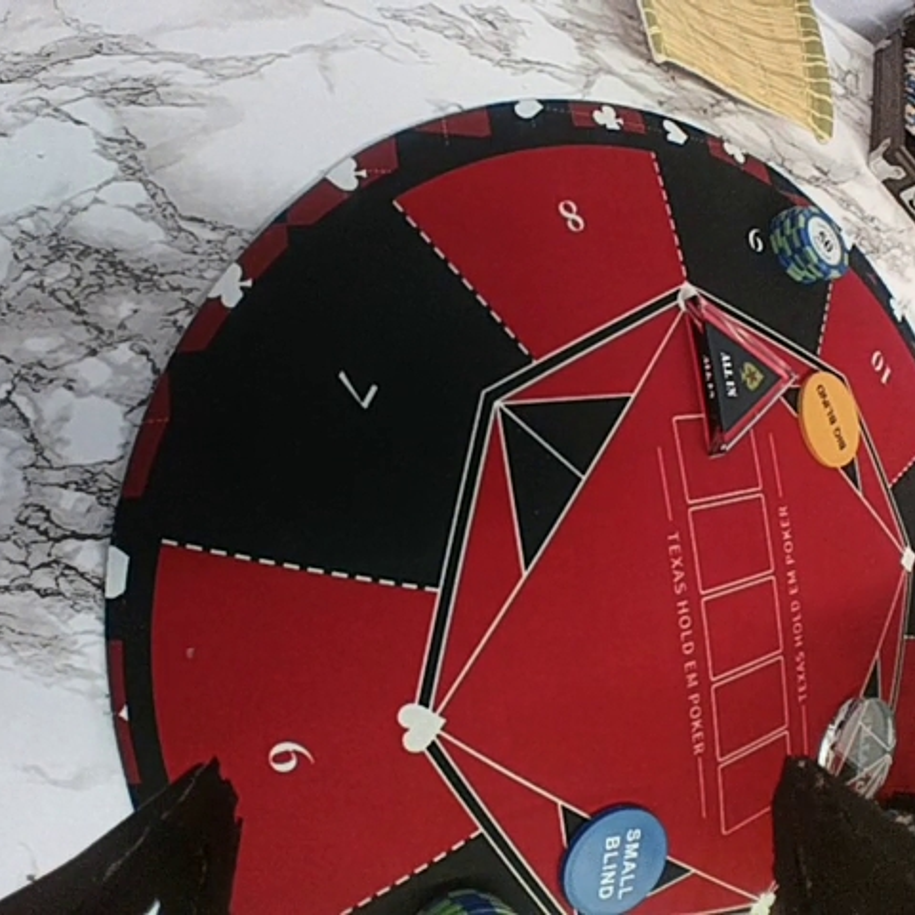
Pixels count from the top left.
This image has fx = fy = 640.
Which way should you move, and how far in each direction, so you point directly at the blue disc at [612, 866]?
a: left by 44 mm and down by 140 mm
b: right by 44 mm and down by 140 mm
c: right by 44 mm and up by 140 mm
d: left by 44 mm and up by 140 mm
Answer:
b
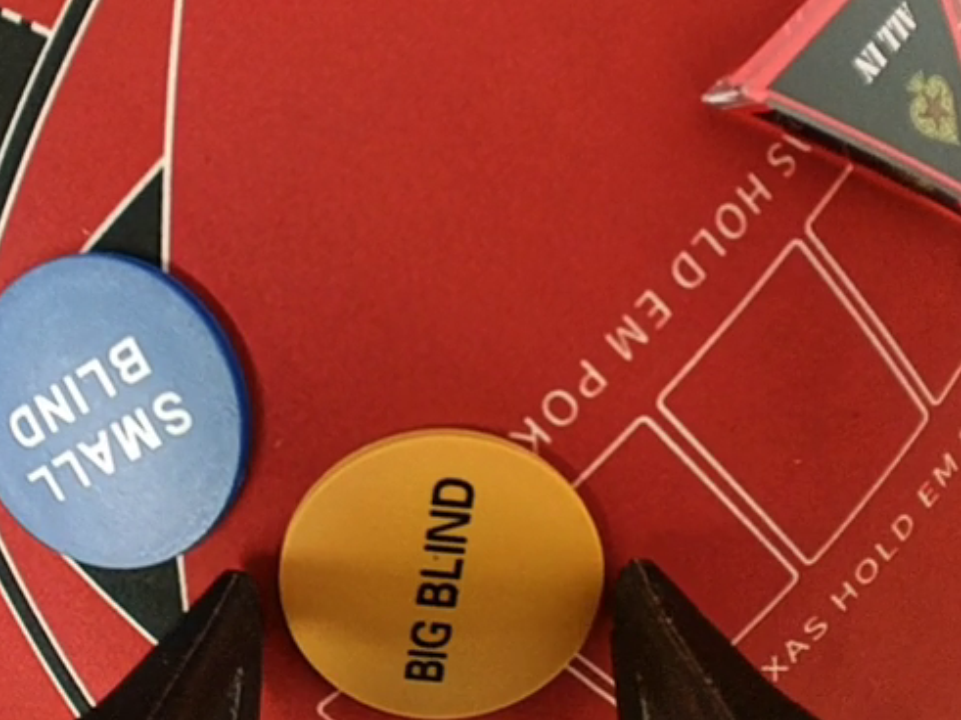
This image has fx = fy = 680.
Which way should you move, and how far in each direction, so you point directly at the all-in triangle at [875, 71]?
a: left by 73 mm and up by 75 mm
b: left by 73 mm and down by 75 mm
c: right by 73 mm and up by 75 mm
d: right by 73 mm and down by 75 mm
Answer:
c
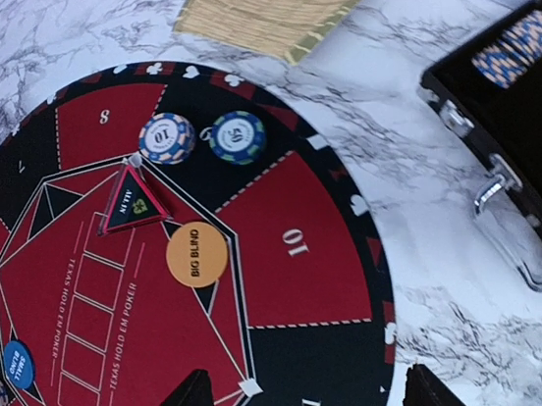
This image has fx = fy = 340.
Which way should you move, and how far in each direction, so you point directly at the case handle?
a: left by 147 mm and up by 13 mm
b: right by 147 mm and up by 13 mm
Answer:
b
